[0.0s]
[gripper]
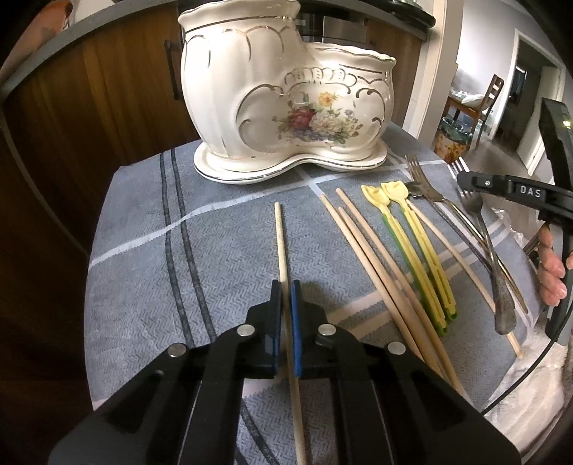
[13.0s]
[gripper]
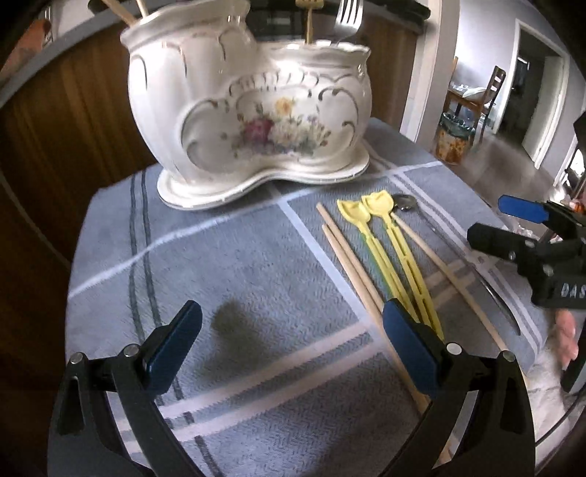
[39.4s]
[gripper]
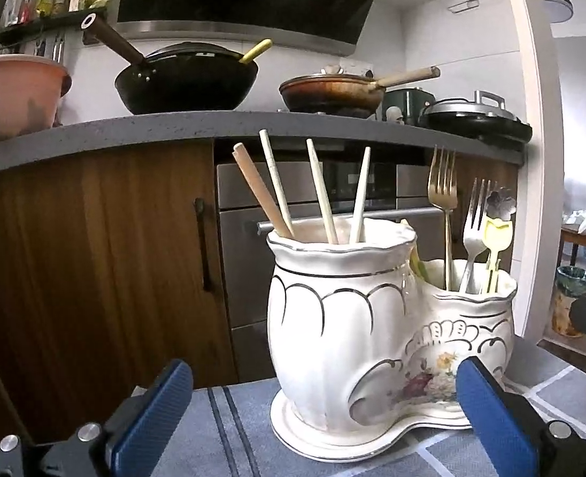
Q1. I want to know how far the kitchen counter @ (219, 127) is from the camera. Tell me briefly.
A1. The camera is 478mm from the kitchen counter @ (219, 127).

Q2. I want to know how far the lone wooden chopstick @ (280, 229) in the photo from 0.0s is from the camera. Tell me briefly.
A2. The depth is 157mm.

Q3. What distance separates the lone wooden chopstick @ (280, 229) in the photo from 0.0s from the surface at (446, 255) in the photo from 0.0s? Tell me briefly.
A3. About 137mm apart.

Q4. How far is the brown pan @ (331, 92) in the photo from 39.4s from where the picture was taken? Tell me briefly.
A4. Approximately 826mm.

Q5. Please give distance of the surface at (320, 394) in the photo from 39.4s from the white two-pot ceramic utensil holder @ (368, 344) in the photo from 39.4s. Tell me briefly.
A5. Just about 41mm.

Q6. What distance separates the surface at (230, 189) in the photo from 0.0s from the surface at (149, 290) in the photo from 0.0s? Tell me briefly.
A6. 107mm or so.

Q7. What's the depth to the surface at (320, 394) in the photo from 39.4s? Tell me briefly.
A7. Roughly 164mm from the viewpoint.

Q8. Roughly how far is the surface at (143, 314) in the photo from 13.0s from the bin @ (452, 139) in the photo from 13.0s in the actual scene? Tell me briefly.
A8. The distance is about 1596mm.

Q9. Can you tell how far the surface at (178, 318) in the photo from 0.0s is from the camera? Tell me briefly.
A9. It's roughly 115mm from the lens.

